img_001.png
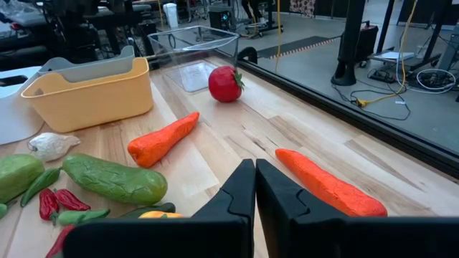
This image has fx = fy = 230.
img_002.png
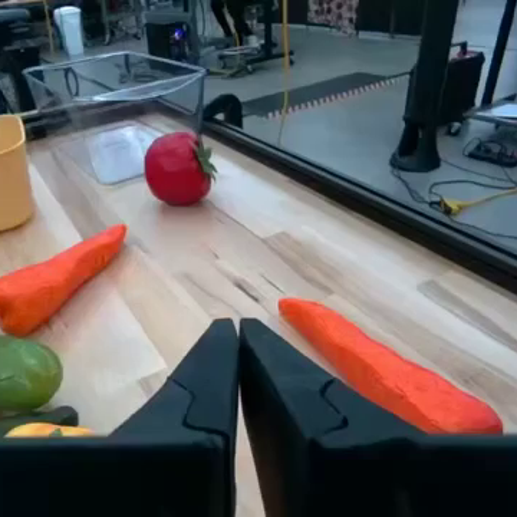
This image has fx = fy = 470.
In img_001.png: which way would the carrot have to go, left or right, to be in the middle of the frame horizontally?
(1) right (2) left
(1)
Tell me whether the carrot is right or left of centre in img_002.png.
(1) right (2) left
(2)
